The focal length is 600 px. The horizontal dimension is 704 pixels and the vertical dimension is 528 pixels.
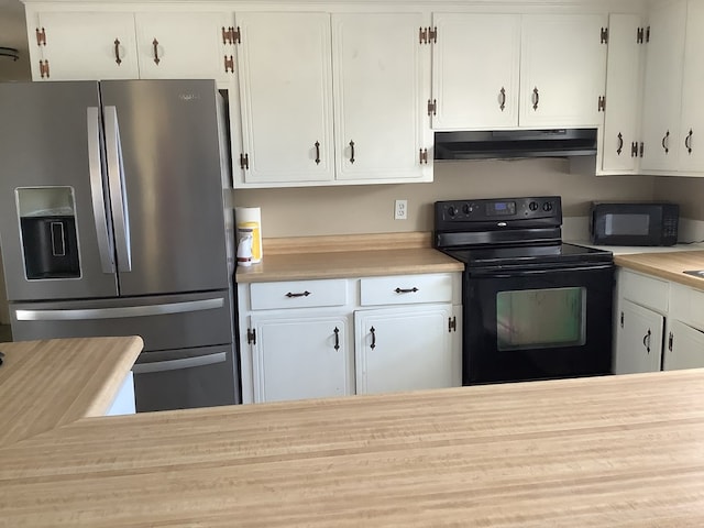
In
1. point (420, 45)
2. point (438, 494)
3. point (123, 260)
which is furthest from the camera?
point (420, 45)

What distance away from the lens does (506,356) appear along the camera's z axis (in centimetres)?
298

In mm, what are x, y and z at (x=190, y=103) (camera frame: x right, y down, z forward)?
(-684, -679, 2559)

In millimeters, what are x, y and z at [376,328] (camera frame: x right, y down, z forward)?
(121, 314, 2938)

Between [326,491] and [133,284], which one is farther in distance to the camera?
[133,284]

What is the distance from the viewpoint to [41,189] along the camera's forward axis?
101 inches

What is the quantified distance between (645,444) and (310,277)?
2003 mm

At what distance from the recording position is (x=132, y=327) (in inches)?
105

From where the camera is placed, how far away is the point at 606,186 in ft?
11.9

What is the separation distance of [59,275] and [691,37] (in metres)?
3.14

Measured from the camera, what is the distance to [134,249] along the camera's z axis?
2602mm

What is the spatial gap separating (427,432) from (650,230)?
2748 millimetres

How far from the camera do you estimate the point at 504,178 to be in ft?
11.6

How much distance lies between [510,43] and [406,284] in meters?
1.38

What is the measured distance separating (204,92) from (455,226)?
1.60 meters

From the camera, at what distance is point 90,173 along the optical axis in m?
2.49

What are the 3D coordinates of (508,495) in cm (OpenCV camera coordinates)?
(22, 32, 84)

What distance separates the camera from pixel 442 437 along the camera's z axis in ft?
3.32

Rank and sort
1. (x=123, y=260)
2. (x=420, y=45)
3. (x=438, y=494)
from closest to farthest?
(x=438, y=494) < (x=123, y=260) < (x=420, y=45)

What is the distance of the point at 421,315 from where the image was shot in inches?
116

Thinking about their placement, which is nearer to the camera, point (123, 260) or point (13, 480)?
point (13, 480)

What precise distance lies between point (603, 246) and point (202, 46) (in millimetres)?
2357

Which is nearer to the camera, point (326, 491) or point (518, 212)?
point (326, 491)
